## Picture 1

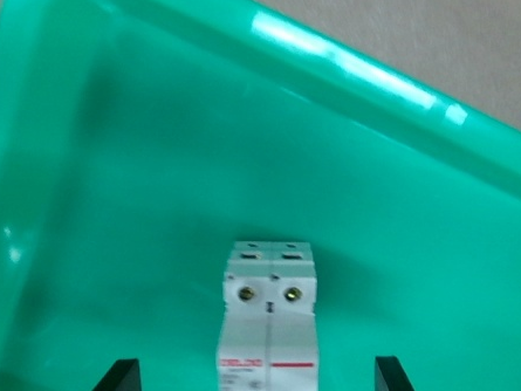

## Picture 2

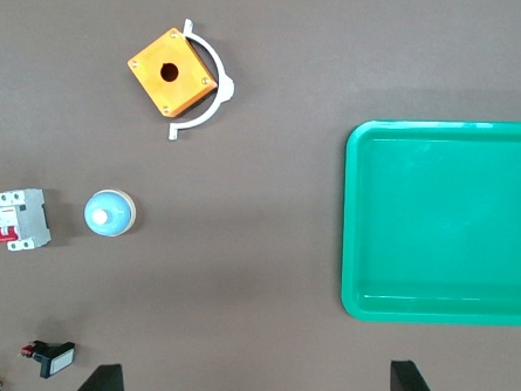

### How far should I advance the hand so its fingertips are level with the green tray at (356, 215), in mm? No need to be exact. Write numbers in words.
Four hundred nineteen millimetres

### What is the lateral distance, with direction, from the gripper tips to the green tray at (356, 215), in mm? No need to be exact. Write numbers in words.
One hundred three millimetres to the right

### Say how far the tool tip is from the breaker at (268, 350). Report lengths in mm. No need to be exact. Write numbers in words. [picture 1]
Twelve millimetres

